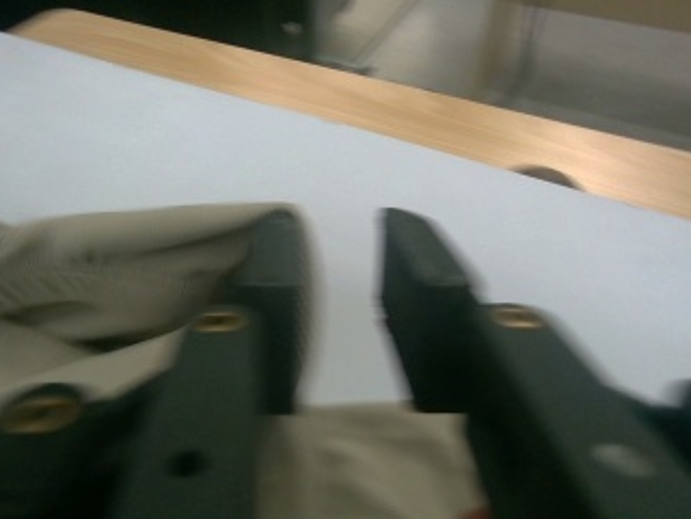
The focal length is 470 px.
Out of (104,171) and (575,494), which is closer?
(575,494)

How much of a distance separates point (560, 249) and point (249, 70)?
0.30 m

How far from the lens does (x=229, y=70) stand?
424 millimetres

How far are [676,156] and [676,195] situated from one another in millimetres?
49

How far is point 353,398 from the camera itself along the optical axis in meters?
0.21

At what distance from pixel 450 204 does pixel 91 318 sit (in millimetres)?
211

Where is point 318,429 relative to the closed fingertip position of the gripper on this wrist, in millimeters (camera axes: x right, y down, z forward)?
(-11, 68, 92)

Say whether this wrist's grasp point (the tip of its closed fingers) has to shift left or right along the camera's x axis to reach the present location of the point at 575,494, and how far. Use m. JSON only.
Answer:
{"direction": "right", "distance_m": 0.024}

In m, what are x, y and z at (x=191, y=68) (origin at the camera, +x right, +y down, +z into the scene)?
(-0.144, -0.178, 0.426)

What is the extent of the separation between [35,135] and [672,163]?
46.5cm

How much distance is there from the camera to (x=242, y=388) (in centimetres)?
6.0

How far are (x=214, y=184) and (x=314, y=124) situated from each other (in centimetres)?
9.1

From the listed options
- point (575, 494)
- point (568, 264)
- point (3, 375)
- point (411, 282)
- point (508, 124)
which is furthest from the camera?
point (508, 124)

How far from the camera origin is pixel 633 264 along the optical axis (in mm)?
268

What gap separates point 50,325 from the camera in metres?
0.20

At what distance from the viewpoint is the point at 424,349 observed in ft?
0.28

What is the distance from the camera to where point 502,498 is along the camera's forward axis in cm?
6.6

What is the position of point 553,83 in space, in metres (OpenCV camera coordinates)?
(0.630, -0.537, 1.480)

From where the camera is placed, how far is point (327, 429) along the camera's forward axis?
0.20 meters

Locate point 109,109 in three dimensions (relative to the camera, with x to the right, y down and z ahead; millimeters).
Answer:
(-189, -120, 360)

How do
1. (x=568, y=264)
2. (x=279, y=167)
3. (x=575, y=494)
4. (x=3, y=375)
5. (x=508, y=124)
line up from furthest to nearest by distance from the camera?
1. (x=508, y=124)
2. (x=279, y=167)
3. (x=568, y=264)
4. (x=3, y=375)
5. (x=575, y=494)

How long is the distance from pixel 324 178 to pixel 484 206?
102 millimetres

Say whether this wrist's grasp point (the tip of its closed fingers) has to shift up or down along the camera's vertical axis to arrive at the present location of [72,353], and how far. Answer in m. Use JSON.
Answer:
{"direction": "down", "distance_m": 0.037}

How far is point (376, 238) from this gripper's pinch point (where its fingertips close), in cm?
16.5

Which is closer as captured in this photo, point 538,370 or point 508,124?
point 538,370

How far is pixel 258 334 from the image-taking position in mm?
72

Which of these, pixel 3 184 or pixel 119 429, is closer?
pixel 119 429
